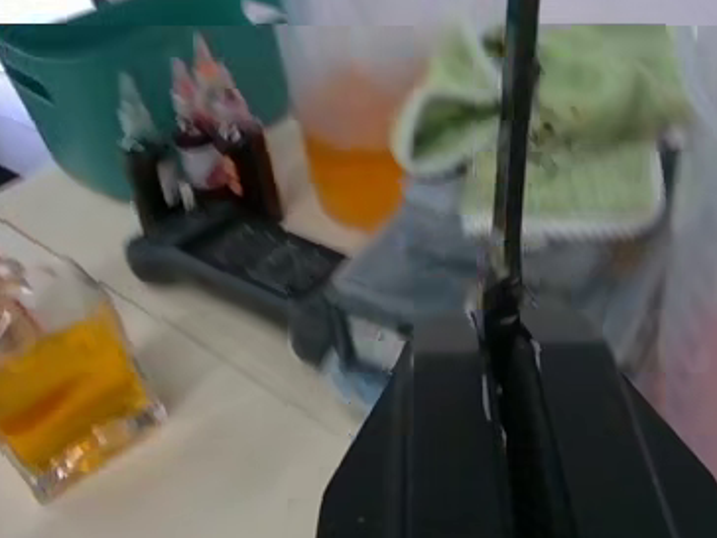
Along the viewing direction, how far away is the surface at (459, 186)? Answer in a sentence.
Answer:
The range from the camera to the surface at (459, 186) is 43.6 cm.
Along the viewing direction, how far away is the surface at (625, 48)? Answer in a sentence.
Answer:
The range from the camera to the surface at (625, 48) is 44.1 cm.
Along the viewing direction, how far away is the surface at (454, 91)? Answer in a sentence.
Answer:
The range from the camera to the surface at (454, 91) is 43.1 cm.
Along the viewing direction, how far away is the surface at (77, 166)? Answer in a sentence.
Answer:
The range from the camera to the surface at (77, 166) is 70.2 cm.
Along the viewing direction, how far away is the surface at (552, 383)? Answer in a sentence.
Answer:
The range from the camera to the surface at (552, 383) is 7.1 cm.
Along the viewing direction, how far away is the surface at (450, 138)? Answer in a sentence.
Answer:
The range from the camera to the surface at (450, 138) is 43.4 cm.
